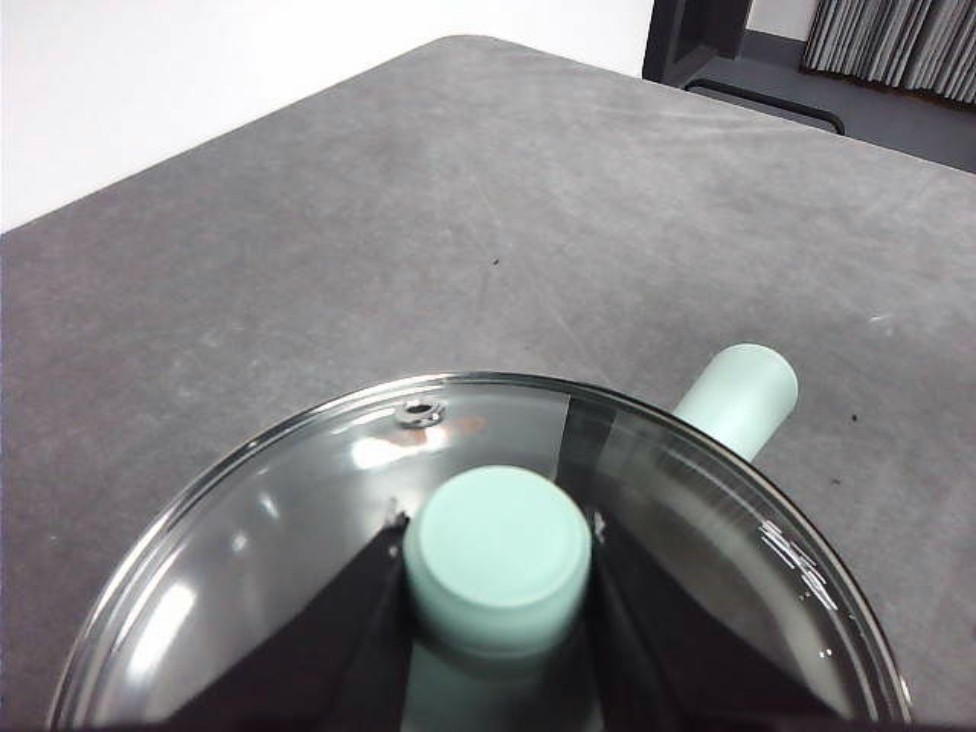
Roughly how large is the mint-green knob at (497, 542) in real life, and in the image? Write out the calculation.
True size ~ 2.8 cm
Endpoints: (497, 465), (497, 658)
Size in pixels = 658 - 465 = 193 px
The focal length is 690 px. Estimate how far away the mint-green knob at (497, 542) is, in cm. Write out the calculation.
Depth = focal length * true size / size in pixels = 690 * 2.8 / 193 = 10.0 cm
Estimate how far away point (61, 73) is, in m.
0.462
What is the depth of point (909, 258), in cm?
51.8
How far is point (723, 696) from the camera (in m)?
0.078
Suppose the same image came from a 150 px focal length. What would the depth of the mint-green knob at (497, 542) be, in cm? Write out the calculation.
Depth = focal length * true size / size in pixels = 150 * 2.8 / 193 = 2.2 cm
